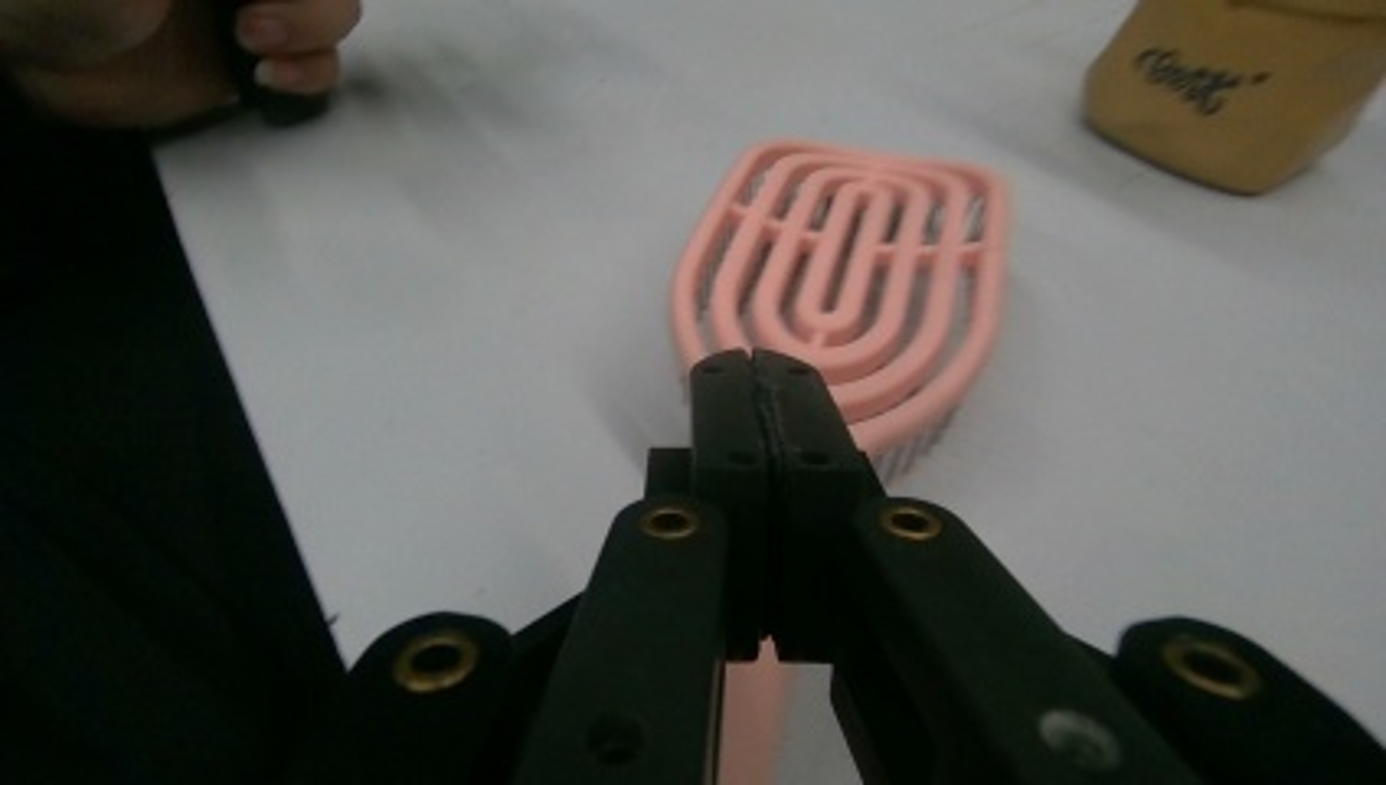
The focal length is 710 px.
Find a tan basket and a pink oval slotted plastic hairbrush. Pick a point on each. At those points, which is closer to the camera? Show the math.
Tan basket: at (1230, 89), depth ~ 22.1 cm
Pink oval slotted plastic hairbrush: at (838, 273), depth ~ 18.1 cm
Comparison: 18.1 < 22.1
Closer to the camera: pink oval slotted plastic hairbrush
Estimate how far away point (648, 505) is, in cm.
7.6
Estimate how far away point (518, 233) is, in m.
0.234
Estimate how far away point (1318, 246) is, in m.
0.222
